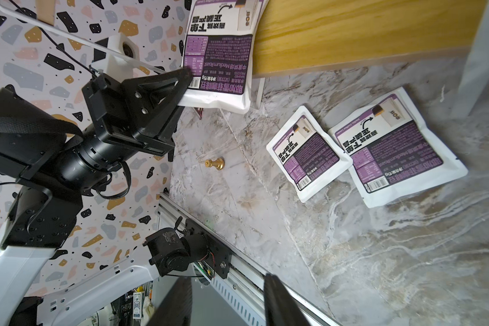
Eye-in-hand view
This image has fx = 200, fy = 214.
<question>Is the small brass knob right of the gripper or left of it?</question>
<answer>left</answer>
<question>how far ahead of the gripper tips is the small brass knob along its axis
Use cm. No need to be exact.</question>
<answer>38</answer>
